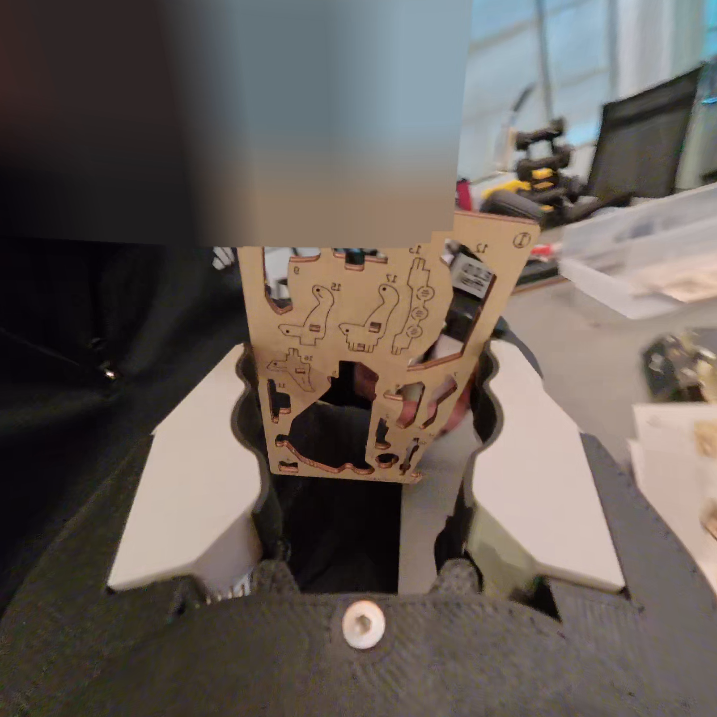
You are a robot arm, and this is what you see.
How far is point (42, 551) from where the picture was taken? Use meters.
0.190 m, roughly.
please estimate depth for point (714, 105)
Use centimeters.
Roughly 382.6 cm.
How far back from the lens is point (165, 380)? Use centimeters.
It's about 26.2 cm away.
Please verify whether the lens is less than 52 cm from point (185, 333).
Yes
